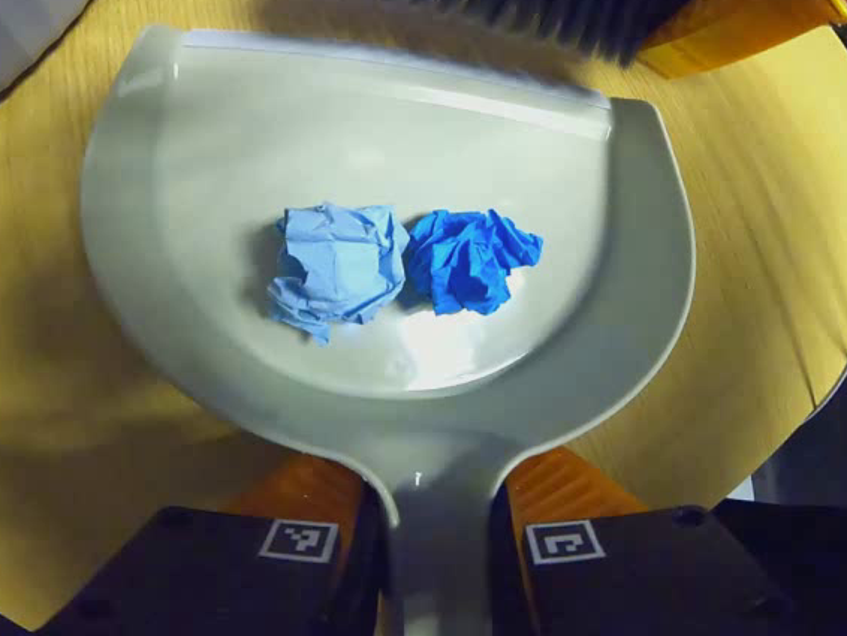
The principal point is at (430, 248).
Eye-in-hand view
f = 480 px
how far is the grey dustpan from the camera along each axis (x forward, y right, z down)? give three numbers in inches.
(5.6, -2.6, -0.8)
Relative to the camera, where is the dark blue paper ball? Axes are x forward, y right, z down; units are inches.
(5.5, 0.4, 0.1)
